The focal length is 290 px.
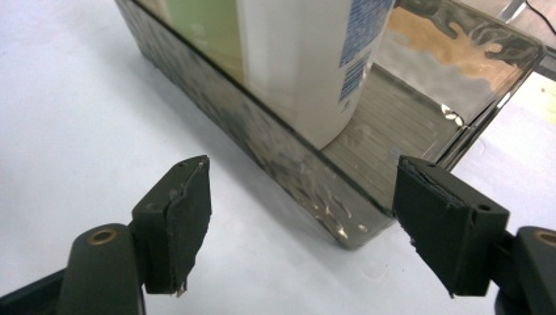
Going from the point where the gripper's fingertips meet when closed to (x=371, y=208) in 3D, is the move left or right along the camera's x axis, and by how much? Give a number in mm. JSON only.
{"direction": "right", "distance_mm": 29}

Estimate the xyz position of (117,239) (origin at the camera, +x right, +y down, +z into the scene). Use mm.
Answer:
(-36, 19, 64)

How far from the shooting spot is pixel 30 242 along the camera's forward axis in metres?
0.182

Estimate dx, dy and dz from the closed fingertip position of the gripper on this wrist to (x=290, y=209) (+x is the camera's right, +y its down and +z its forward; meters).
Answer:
(0.000, 0.027, 0.082)

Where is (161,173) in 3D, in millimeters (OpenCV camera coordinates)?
(-83, 11, 206)

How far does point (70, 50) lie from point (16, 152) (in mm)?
112

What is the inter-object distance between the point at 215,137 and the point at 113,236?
0.160 meters

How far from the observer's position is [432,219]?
80 mm

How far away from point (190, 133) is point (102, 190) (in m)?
0.074

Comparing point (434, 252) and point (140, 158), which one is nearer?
point (434, 252)

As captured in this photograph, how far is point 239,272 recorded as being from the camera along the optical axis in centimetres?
17.5

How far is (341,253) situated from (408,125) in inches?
4.69

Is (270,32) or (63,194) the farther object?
(63,194)

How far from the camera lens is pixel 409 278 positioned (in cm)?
17.4

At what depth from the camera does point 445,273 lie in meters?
0.075

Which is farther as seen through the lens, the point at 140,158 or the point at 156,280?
the point at 140,158

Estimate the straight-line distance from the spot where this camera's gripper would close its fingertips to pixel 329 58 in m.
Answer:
0.059

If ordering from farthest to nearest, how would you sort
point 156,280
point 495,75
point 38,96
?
point 38,96 > point 495,75 > point 156,280

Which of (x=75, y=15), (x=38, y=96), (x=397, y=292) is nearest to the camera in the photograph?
(x=397, y=292)

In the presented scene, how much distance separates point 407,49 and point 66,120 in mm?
282

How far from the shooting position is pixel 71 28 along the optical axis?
0.282 m

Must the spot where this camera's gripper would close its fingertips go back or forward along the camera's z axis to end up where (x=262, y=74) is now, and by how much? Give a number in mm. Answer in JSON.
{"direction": "forward", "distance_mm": 26}

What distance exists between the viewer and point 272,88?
0.142 metres

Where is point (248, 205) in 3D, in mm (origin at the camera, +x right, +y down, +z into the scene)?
(-19, 32, 195)

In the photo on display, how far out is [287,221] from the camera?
0.191 meters

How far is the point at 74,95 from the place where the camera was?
0.240 m

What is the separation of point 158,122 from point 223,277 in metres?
0.131
